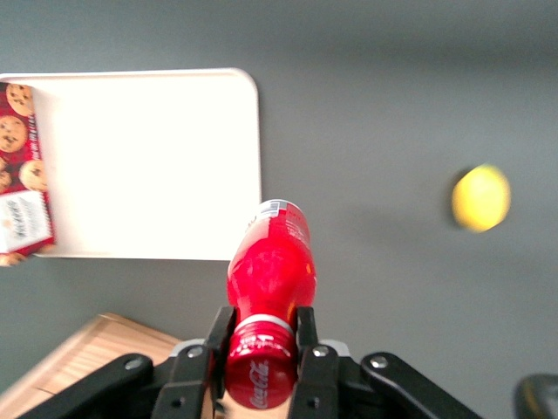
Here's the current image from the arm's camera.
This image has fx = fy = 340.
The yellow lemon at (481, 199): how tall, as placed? 38 mm
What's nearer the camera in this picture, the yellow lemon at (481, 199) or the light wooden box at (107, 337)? The yellow lemon
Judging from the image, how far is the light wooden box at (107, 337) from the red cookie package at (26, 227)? 195 mm
